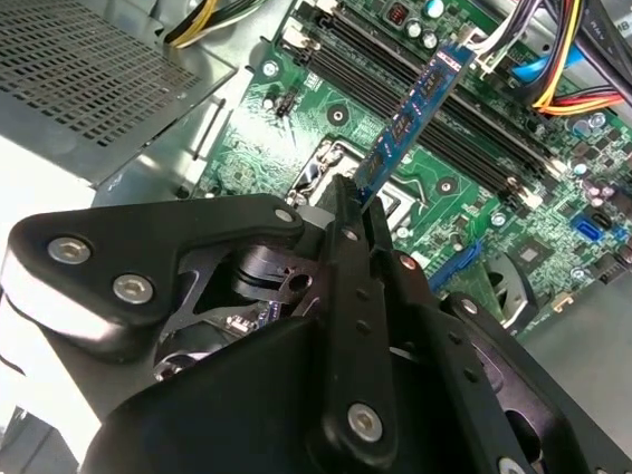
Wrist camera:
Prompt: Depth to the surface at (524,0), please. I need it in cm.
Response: 16.4

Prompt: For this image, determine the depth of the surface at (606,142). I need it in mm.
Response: 234

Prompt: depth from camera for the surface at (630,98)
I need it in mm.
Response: 172

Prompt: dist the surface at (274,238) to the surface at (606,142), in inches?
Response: 8.4

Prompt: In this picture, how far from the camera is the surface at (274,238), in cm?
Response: 11.3

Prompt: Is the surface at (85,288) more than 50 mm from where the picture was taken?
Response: yes

